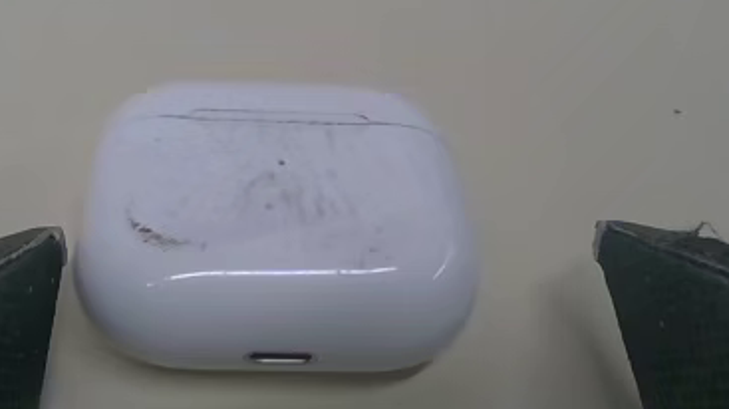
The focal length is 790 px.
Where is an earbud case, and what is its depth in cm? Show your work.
Pixel: (275, 225)
Edge pixels: (85, 223), (472, 232)
Size in pixels = √((472 - 85)² + (232 - 223)²) = 387 px
Physical size ≈ 4.8 cm
Depth = focal length × physical size / size in pixels = 790 × 4.8 / 387 = 9.8 cm
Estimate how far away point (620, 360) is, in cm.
10.7
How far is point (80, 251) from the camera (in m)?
0.097
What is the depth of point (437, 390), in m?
0.103
